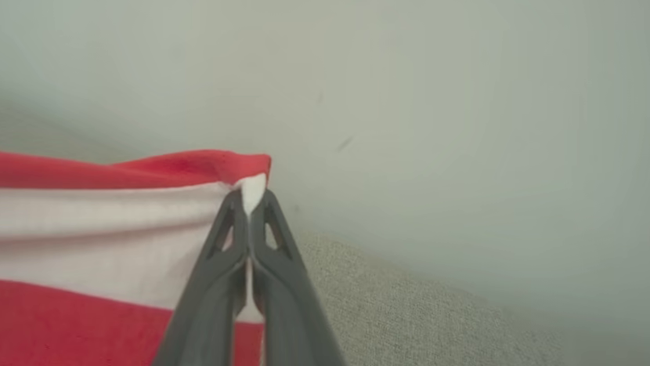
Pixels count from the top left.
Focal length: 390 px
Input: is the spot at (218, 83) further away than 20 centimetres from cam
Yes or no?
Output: Yes
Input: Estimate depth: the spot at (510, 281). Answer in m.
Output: 0.406 metres
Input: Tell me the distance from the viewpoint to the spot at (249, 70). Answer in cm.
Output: 38.3 centimetres
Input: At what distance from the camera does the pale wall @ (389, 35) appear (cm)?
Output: 33.9 centimetres
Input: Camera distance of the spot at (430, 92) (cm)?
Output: 35.1 centimetres
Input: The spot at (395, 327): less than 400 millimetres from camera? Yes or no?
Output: Yes
